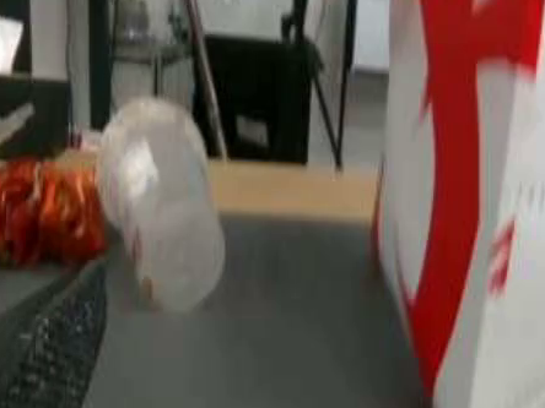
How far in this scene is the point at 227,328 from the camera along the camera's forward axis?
377 mm

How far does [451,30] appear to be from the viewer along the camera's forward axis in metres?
0.27

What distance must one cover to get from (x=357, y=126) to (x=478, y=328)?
2731 mm

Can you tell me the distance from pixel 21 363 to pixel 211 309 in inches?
12.55

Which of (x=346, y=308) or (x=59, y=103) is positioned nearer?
(x=346, y=308)

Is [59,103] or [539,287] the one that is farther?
[59,103]

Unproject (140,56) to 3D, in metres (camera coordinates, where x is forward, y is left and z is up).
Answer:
(1.836, 0.394, 0.329)

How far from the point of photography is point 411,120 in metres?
0.32

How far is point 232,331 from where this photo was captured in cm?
37.4

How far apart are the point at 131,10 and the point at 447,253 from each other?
185.8cm

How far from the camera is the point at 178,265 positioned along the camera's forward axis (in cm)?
39.2

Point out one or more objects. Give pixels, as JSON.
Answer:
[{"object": "clear plastic cup", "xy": [163, 204]}]

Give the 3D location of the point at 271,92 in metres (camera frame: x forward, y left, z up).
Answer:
(2.618, -0.002, 0.359)

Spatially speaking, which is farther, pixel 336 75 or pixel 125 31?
pixel 336 75

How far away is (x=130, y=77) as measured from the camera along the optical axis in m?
1.84

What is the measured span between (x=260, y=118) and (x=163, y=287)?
2.29 meters

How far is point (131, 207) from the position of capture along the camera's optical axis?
39.8 centimetres

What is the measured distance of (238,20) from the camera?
2.76 m
